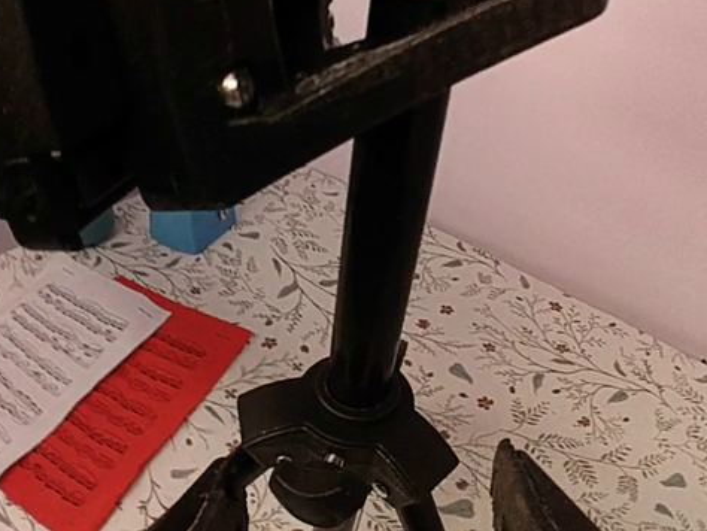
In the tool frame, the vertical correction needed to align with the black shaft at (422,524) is 0.06 meters down.
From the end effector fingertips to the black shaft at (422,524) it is 0.06 meters.
